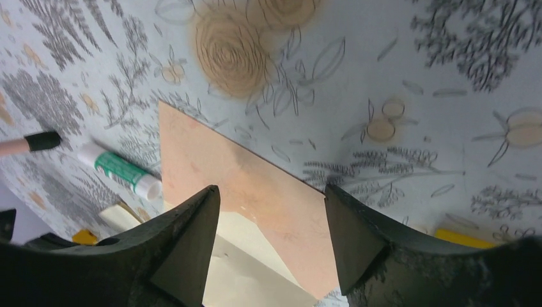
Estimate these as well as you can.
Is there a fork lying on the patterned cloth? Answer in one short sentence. No, there is no fork in view.
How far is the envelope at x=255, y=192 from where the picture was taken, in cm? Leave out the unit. 18.3
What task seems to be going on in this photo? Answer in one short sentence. The gripper seems to be reaching for a flat, peach-coloured paper item on a patterned cloth.
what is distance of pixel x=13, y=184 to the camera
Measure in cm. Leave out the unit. 54.9
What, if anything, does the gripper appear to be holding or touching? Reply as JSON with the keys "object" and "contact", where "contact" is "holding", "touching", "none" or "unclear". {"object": "flat peach-coloured paper item", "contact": "unclear"}
